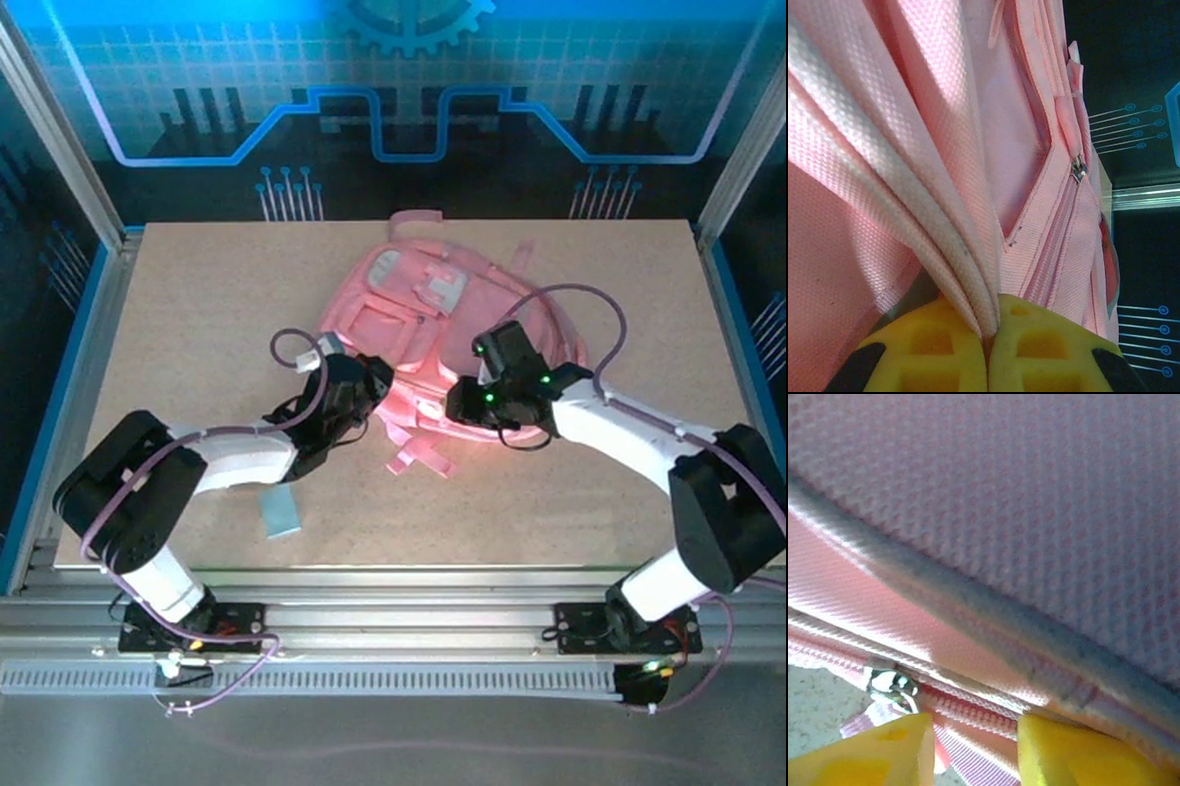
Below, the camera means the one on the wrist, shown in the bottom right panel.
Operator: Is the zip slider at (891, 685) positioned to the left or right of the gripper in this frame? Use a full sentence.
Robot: The zip slider at (891, 685) lies to the gripper's left.
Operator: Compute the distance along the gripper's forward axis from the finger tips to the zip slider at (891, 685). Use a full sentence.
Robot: The approach-axis offset between the TCP and the zip slider at (891, 685) is 10 mm.
